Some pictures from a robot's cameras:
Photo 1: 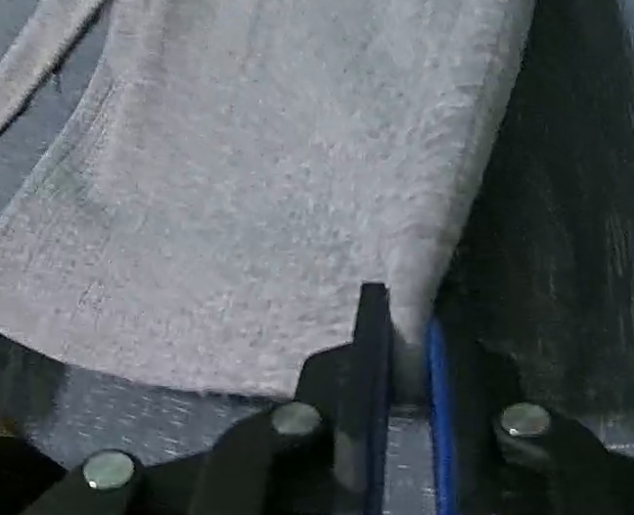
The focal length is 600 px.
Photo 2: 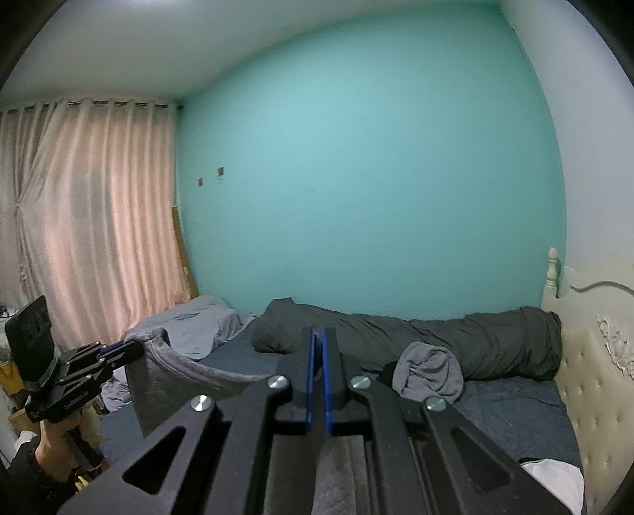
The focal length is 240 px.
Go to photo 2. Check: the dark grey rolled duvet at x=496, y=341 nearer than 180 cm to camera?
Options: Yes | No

Yes

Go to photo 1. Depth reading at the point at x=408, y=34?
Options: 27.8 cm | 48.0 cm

27.8 cm

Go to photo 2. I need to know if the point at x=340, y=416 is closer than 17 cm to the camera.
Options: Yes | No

Yes

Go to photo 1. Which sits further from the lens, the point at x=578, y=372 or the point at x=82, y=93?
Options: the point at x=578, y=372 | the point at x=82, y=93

the point at x=82, y=93

